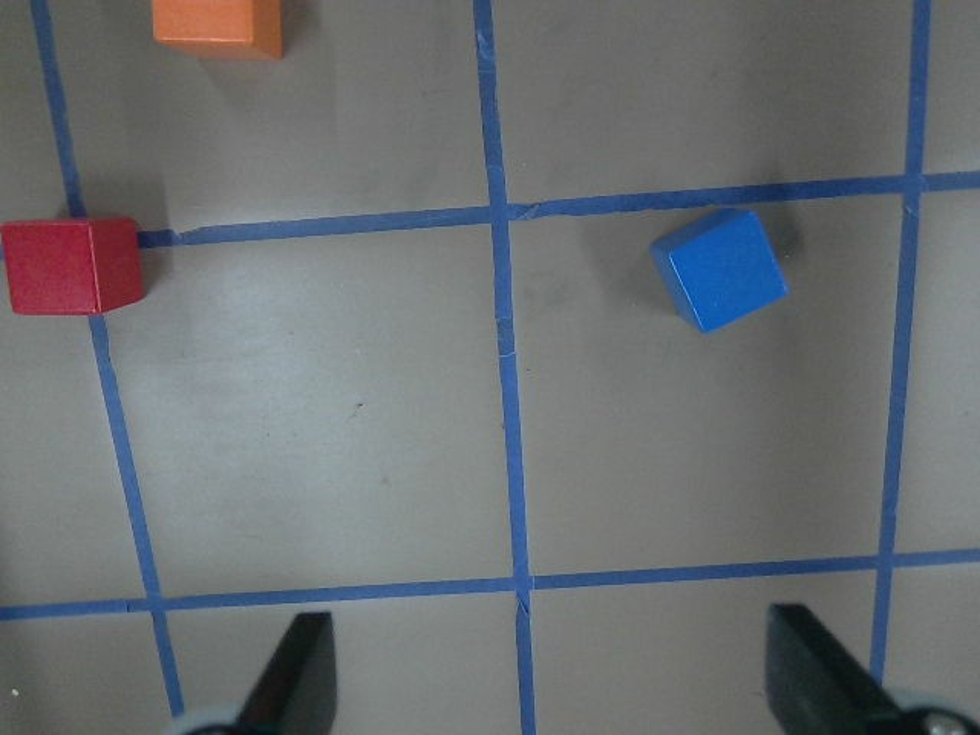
Relative to where the hand is now, is the orange block at 212,29 left or right?
Answer:
left
Before grasping the red block at 69,267, what lateral and vertical alignment move is needed, in centimeters? Count right and down as positive.
Answer:
(-23.5, -8.6)
Up or down, in the image from the gripper's camera, to point the fingers at the orange block at 212,29?
Answer:
up
